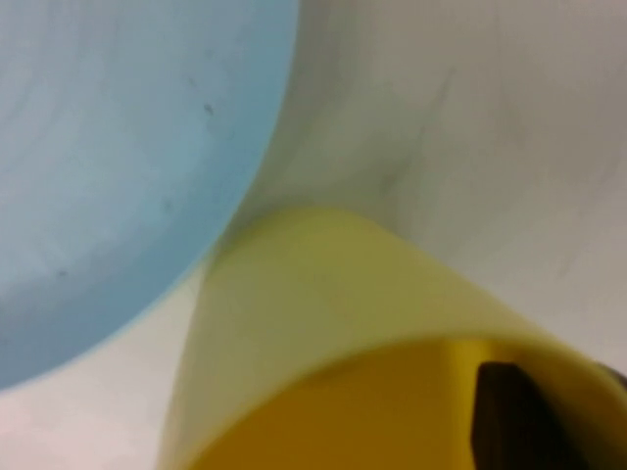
**Question:** Find the depth of the spot at 117,421. In centimetres, please. Round it. Reply in plain English.
**Answer:** That's 20 centimeters.

**Question:** Does the gap between the lens and the plate at 119,147 exceed 9 centimeters?
**Answer:** yes

**Question:** How far is the spot at 157,38 from the spot at 565,220 (centimetres)? Round it. Reply in plain English.
**Answer:** About 14 centimeters.

